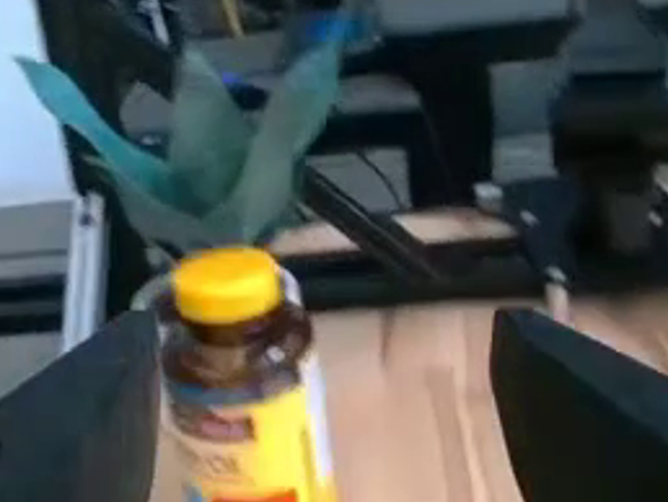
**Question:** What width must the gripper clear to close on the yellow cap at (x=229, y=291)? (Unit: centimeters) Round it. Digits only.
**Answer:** 4

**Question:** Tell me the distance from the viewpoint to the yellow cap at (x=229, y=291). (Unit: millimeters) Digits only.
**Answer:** 350

